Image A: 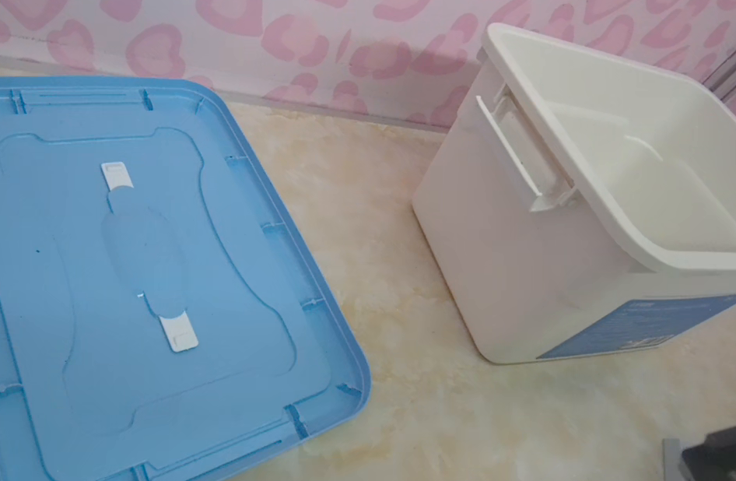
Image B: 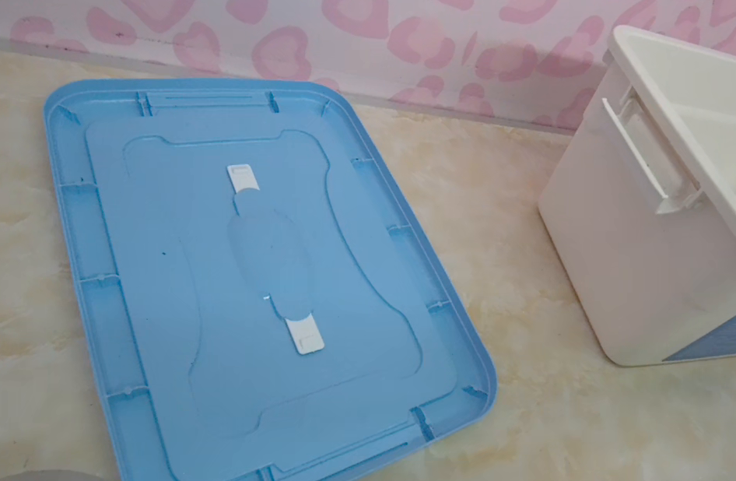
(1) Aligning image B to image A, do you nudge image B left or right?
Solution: left
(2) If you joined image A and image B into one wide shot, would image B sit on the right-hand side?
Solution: no
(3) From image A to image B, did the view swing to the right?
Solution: no
